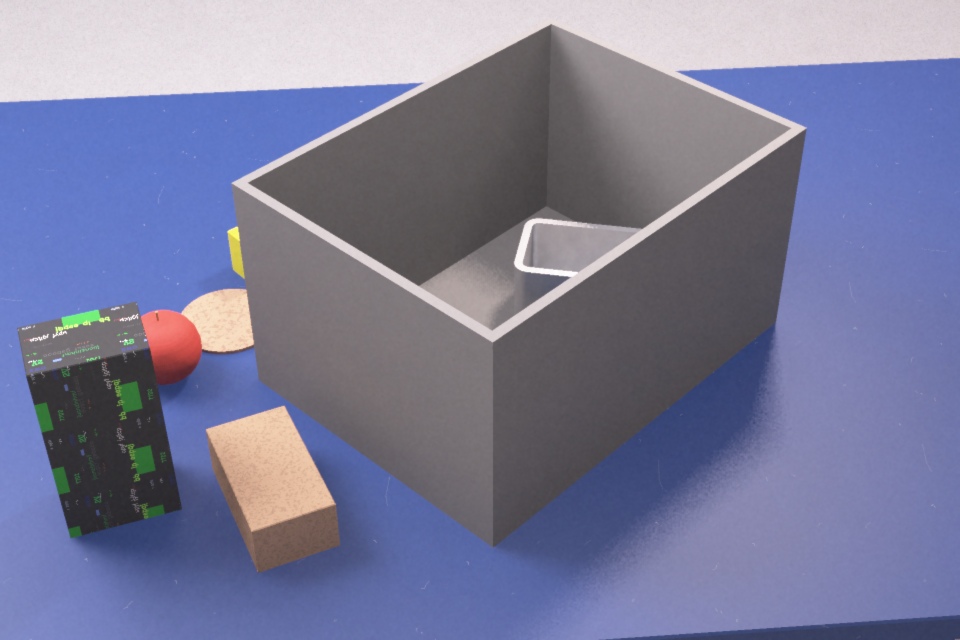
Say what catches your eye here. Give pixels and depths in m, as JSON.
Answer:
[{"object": "box", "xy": [273, 488], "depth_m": 1.171}]

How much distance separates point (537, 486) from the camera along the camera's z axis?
1.20 meters

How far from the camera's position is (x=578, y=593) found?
1.15 m

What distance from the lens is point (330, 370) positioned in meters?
1.24

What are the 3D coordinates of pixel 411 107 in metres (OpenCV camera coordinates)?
(-0.062, -0.194, 1.321)

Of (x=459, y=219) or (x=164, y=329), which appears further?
(x=459, y=219)

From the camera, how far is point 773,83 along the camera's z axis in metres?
1.76

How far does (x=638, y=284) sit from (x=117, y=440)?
434mm

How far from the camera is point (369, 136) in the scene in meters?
1.30

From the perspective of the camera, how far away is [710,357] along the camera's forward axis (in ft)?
4.37

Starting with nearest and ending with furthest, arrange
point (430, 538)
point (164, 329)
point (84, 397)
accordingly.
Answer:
point (84, 397)
point (430, 538)
point (164, 329)

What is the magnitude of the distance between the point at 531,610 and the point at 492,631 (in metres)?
0.04

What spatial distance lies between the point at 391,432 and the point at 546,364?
17.0cm

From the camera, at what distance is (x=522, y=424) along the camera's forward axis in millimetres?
1131

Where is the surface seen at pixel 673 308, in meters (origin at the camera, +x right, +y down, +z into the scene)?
(0.165, -0.010, 1.234)

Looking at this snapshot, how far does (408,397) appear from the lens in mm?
1168

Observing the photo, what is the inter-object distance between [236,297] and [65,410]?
344mm
